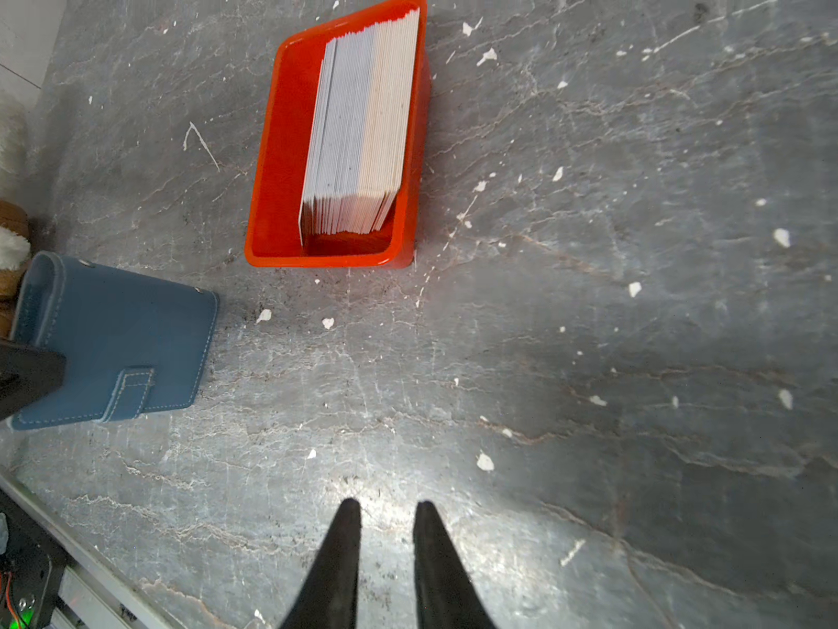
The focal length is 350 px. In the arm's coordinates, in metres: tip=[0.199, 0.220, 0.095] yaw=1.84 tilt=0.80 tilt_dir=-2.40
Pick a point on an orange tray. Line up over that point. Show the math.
Orange tray: at (274, 221)
Spot straight below the gripper: (459, 463)
Offset right in the picture ~ -0.095 m
Offset up in the picture ~ 0.125 m
Picture right, in the arm's axes = (cos(yaw), sin(yaw)) = (cos(1.84), sin(1.84)) = (-0.266, 0.964)
Picture up, in the arm's axes = (-sin(yaw), cos(yaw)) = (-0.964, -0.266)
Move = offset right * picture right + offset up * picture up = -0.095 * (-0.266, 0.964) + 0.125 * (-0.964, -0.266) = (-0.095, -0.125) m
New position = tip + move = (0.199, 0.220) + (-0.095, -0.125) = (0.104, 0.095) m
Distance to move = sqrt((-0.095)**2 + (-0.125)**2) = 0.157 m
Lined up before moving (within 0.02 m)? 0.157 >= 0.02, so no
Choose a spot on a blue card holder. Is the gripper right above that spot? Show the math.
Blue card holder: at (128, 324)
Spot straight below the gripper: (459, 463)
Offset right in the picture ~ -0.167 m
Offset up in the picture ~ 0.068 m
Picture right, in the arm's axes = (cos(yaw), sin(yaw)) = (cos(1.84), sin(1.84)) = (-0.266, 0.964)
Picture up, in the arm's axes = (-sin(yaw), cos(yaw)) = (-0.964, -0.266)
Move = offset right * picture right + offset up * picture up = -0.167 * (-0.266, 0.964) + 0.068 * (-0.964, -0.266) = (-0.021, -0.179) m
New position = tip + move = (0.199, 0.220) + (-0.021, -0.179) = (0.178, 0.041) m
Distance to move = sqrt((-0.021)**2 + (-0.179)**2) = 0.180 m
Lined up (within 0.02 m)? 0.180 >= 0.02, so no
